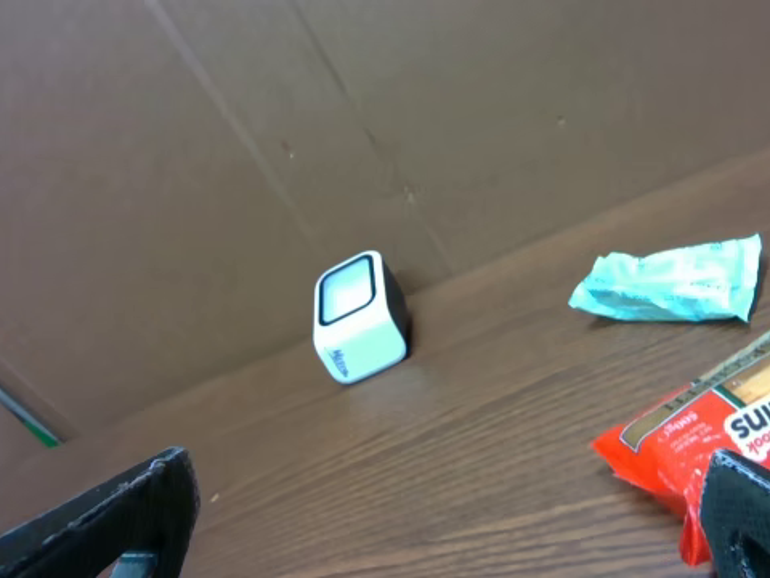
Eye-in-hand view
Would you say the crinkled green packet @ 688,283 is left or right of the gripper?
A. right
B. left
A
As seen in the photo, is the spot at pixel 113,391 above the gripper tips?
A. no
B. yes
B
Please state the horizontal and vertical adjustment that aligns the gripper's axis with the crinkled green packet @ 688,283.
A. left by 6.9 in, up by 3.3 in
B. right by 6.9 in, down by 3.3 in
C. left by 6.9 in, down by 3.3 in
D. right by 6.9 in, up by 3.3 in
B
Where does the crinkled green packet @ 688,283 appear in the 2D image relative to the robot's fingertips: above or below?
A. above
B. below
A
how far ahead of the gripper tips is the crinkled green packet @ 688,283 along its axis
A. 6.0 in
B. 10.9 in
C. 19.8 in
B
